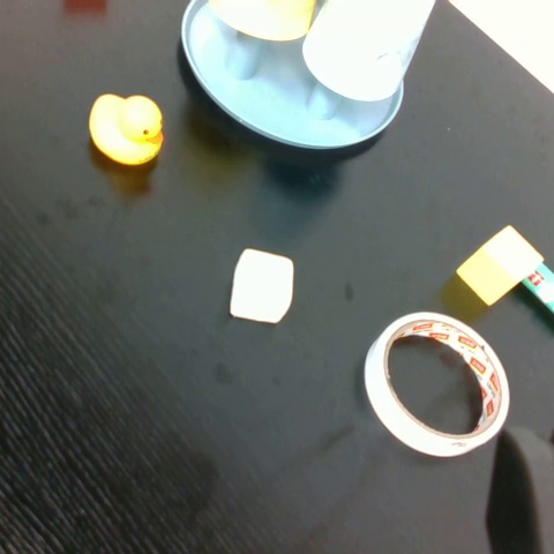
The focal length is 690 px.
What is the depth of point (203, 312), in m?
0.46
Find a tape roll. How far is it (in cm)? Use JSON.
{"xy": [439, 328], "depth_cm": 47.9}
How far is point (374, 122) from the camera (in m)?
0.59
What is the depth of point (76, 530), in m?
0.37
